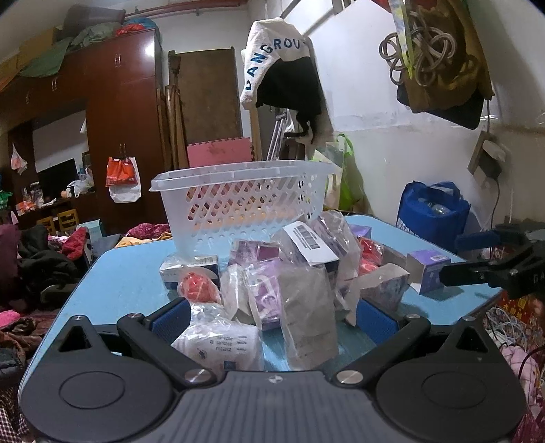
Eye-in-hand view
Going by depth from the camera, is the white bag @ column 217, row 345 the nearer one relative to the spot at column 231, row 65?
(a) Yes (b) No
a
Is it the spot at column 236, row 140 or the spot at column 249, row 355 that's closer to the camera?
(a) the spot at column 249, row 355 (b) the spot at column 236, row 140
a
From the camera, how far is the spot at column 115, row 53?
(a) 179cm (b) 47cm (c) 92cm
a
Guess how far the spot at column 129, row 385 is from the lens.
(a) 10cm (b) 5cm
b
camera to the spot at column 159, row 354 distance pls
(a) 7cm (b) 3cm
a
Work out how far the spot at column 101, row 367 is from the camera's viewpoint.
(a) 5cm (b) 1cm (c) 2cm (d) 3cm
a
